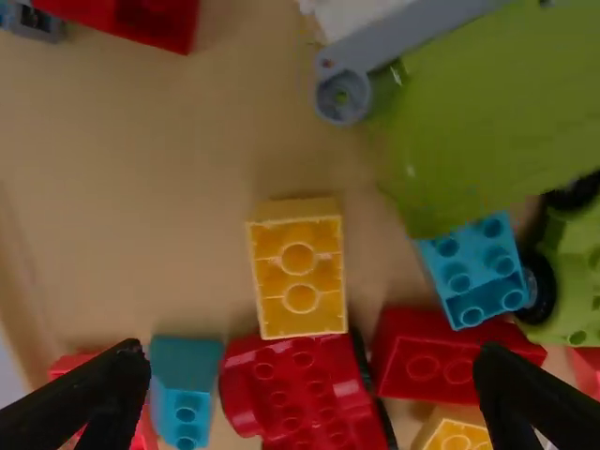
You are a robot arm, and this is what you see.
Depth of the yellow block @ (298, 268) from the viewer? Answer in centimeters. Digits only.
13.1
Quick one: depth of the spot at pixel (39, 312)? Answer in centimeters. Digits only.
15.7
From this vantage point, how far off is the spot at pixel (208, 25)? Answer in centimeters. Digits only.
12.1
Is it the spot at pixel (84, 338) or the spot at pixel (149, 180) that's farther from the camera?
spot at pixel (84, 338)
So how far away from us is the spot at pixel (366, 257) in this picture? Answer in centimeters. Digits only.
15.4
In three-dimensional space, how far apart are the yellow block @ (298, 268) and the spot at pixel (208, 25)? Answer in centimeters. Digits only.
8.8
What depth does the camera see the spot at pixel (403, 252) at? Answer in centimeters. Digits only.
15.3
